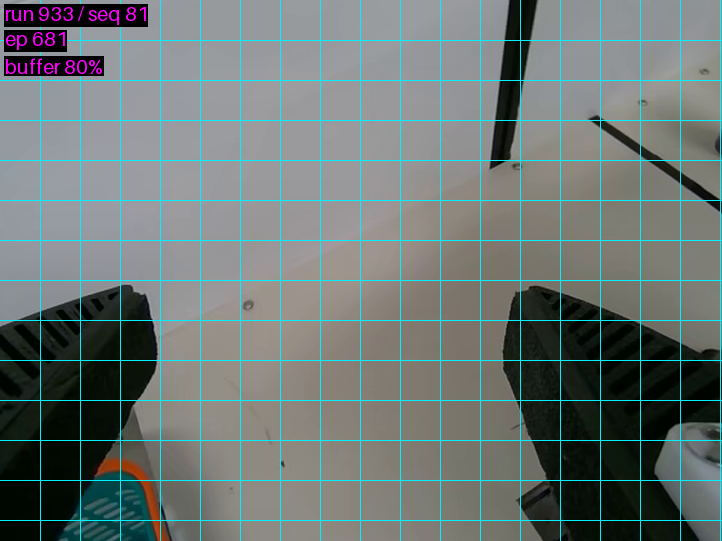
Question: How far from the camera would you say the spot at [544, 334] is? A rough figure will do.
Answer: 9 cm

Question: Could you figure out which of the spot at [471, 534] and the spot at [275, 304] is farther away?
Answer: the spot at [275, 304]

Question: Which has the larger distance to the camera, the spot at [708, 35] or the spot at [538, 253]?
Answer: the spot at [708, 35]

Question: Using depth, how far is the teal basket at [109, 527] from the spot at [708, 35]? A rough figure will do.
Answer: 111 cm

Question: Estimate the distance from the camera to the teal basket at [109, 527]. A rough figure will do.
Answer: 57 cm

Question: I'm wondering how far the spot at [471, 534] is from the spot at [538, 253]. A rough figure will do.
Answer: 35 cm

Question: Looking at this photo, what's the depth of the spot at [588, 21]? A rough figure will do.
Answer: 61 cm

